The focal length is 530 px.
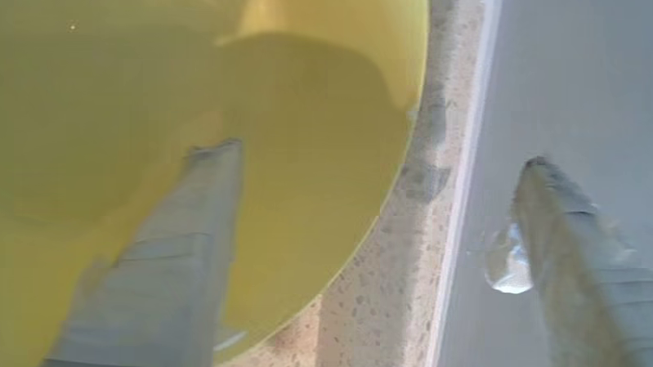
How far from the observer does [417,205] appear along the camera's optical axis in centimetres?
19.2

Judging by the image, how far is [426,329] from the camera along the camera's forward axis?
209mm

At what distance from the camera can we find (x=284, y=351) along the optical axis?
8.17 inches

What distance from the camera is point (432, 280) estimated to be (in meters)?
0.203

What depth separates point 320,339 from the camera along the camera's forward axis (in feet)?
0.717

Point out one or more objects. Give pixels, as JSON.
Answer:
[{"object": "bowl", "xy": [51, 105]}]

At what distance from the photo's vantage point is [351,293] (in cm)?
20.8

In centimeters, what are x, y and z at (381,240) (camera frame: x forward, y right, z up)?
(19.9, 2.1, -2.2)

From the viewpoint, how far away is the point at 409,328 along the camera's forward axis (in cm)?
20.3

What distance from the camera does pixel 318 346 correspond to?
0.219 m
